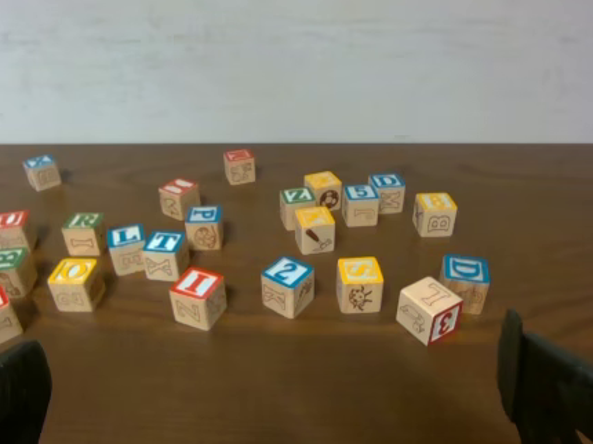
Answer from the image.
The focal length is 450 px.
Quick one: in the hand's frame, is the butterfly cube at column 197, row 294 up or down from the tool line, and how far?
Down by 11.1 centimeters.
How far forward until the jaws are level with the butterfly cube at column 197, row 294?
19.3 centimeters.
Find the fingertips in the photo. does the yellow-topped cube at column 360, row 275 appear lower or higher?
Higher.
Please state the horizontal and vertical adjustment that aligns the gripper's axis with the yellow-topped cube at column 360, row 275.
Right by 6.6 centimeters; down by 10.4 centimeters.
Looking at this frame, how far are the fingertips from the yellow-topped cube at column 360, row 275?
24.2 centimeters.
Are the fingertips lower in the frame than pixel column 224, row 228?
Yes.
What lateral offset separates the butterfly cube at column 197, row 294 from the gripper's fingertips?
Left by 5.1 centimeters.
